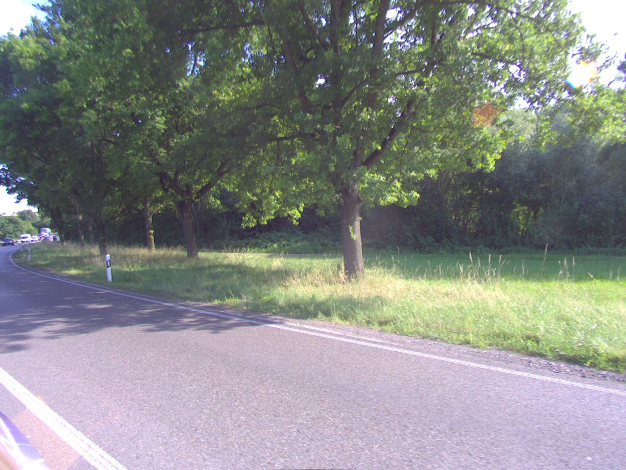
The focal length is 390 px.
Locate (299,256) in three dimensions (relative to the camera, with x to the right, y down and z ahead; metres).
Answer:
(-0.98, 1.60, 29.60)

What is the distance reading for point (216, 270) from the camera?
50.5ft

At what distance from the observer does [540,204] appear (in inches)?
1081

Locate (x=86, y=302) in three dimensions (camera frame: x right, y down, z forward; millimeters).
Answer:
(-5497, 1588, 9490)

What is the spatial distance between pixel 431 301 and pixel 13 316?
886cm

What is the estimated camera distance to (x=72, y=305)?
9136mm

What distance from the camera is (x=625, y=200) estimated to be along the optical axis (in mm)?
24134

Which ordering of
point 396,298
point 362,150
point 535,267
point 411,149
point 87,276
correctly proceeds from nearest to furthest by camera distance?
point 396,298 → point 362,150 → point 411,149 → point 87,276 → point 535,267

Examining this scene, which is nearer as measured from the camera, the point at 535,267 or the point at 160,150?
the point at 160,150

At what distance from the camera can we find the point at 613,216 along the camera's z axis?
932 inches

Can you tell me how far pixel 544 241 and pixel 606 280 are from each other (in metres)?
12.3

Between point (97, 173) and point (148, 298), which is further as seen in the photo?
point (97, 173)

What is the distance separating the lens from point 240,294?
34.0ft

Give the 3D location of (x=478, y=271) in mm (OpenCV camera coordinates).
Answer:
(7742, 1644, 18280)

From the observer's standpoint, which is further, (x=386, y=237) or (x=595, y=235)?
(x=386, y=237)

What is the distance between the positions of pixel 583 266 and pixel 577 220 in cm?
829

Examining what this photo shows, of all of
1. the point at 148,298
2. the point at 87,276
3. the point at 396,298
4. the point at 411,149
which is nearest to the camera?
the point at 396,298

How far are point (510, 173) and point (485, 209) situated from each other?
11.0ft

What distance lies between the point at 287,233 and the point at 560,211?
2391cm

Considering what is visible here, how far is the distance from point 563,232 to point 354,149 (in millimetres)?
22719

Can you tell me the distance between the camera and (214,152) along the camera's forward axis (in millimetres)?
14675

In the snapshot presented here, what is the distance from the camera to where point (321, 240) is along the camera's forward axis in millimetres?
35809

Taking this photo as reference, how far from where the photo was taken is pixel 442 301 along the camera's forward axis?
8727 millimetres
